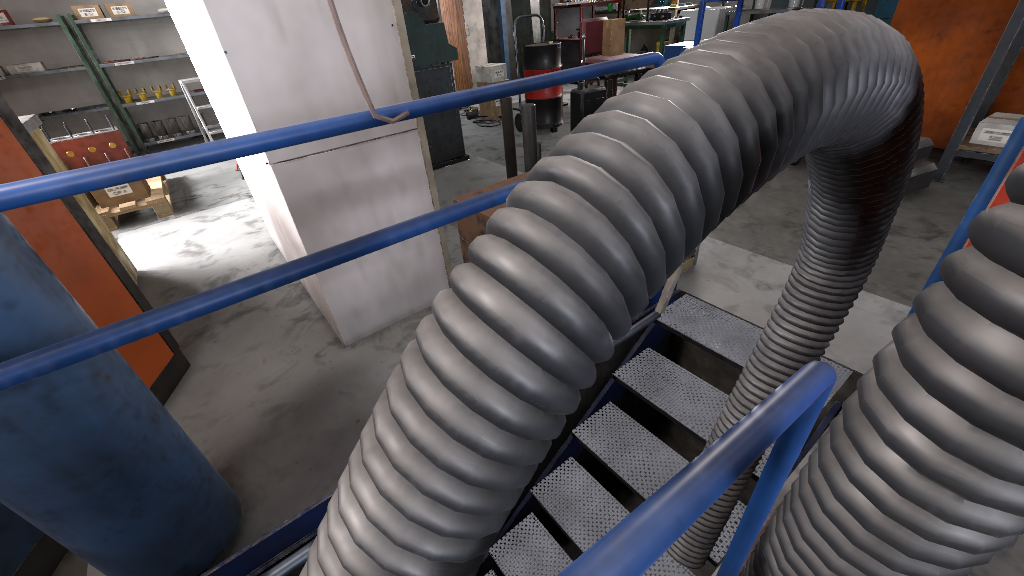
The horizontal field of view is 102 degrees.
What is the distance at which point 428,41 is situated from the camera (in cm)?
314.1

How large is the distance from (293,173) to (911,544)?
158.3 centimetres

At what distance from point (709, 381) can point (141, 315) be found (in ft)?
6.808

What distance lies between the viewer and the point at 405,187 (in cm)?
165.1

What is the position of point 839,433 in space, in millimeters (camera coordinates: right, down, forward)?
(221, 98, 283)

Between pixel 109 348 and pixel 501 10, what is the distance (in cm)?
646.9

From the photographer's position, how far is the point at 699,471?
36.0cm

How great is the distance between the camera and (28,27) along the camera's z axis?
4095mm

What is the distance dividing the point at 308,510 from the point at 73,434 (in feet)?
1.749

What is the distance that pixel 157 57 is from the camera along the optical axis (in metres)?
4.758

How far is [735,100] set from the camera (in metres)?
0.288

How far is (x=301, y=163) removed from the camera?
4.563ft

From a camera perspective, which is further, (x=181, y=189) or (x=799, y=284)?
(x=181, y=189)

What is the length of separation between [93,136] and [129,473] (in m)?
3.885

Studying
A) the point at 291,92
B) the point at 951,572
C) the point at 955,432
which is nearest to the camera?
the point at 955,432

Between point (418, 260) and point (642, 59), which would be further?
point (418, 260)

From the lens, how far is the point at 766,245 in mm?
2172

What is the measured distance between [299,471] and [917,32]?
435.9 centimetres

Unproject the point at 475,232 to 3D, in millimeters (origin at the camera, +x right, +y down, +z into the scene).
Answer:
(-143, -218, 1645)

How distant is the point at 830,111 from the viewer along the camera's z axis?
344mm

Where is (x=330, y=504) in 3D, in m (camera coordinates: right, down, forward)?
(-0.140, 0.167, 0.323)

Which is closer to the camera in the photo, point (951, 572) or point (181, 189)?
point (951, 572)

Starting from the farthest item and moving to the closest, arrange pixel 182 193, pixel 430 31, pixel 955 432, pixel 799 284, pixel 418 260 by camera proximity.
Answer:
pixel 182 193, pixel 430 31, pixel 418 260, pixel 799 284, pixel 955 432
